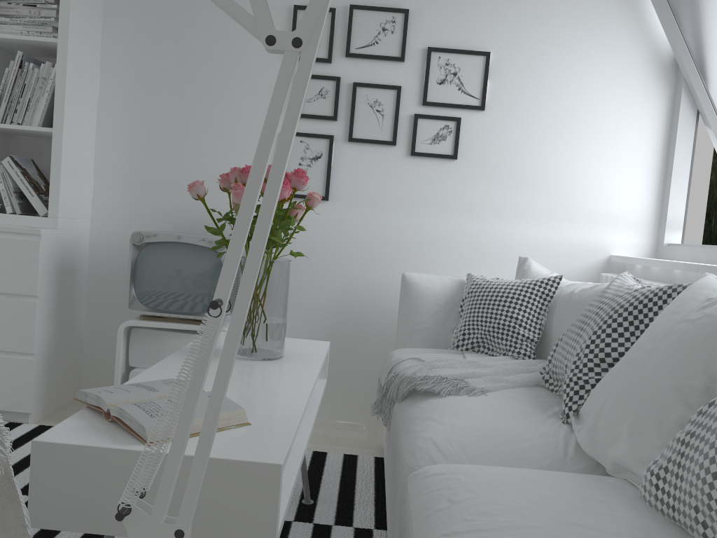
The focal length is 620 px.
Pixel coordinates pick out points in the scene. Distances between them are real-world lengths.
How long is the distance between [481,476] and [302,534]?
81 cm

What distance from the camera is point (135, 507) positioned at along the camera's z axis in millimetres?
420

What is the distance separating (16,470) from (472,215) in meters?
2.12

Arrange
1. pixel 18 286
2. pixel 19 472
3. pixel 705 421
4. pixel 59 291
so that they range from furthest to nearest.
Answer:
pixel 59 291, pixel 18 286, pixel 19 472, pixel 705 421

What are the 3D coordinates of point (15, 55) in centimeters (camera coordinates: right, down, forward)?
(-162, -101, 294)

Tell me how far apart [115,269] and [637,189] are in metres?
2.51

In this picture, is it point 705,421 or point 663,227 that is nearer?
point 705,421

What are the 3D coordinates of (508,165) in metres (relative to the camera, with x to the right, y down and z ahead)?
(0.70, -0.48, 2.91)

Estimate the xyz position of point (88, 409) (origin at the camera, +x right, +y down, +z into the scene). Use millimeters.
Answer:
(-565, 294, 1299)

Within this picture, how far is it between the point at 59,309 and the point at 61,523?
1.84m

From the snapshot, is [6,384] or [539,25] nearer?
[6,384]

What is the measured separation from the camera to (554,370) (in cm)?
206

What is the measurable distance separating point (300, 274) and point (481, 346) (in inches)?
37.7

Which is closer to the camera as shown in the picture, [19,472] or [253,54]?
[19,472]

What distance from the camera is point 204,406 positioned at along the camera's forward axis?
1.28 metres

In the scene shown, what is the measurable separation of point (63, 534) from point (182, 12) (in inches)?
89.0

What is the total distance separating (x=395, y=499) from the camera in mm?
1594

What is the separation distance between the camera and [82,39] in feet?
9.02

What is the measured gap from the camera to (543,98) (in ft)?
9.48

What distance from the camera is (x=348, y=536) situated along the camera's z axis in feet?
6.23

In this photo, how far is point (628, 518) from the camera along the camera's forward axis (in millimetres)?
1110

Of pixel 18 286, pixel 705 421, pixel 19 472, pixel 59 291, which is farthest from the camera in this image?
pixel 59 291

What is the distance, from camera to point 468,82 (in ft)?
9.46
